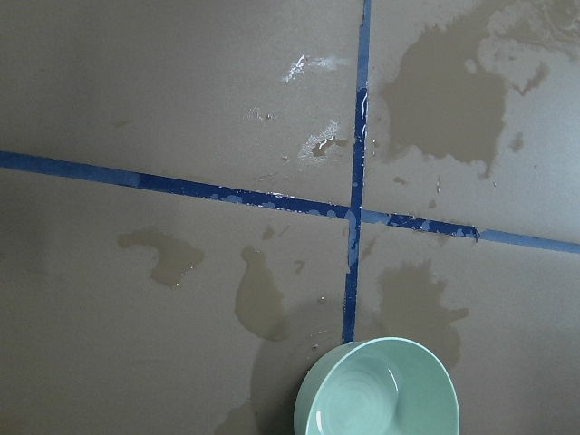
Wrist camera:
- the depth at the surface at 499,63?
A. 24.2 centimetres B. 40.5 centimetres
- B. 40.5 centimetres
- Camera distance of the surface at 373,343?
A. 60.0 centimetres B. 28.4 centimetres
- B. 28.4 centimetres
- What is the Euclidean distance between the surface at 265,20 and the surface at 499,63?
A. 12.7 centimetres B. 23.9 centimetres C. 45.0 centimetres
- B. 23.9 centimetres
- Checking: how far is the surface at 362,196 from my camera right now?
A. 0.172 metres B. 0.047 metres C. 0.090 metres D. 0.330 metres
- D. 0.330 metres
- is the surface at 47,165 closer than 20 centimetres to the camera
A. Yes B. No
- B. No
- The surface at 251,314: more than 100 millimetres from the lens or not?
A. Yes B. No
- A. Yes
